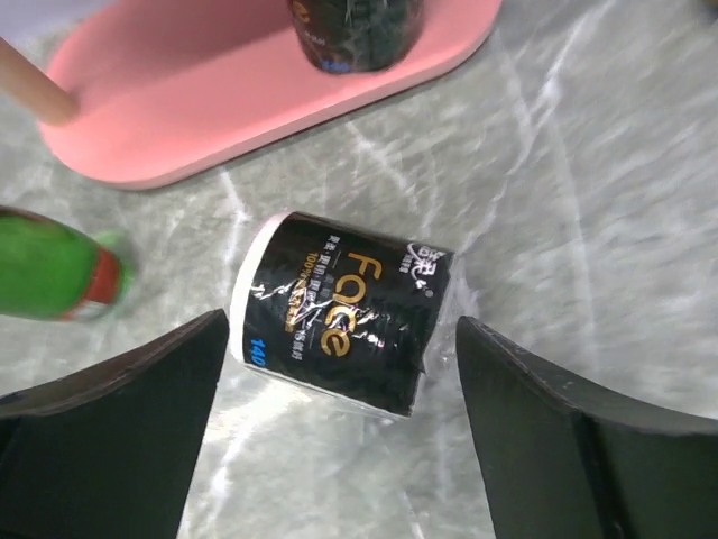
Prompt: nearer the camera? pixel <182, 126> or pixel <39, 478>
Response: Pixel <39, 478>.

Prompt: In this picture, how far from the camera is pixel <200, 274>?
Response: 337 millimeters.

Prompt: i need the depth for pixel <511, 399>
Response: 97 millimeters.

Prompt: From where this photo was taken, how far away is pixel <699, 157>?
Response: 319 millimeters.

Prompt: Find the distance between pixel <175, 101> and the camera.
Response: 344 millimeters.

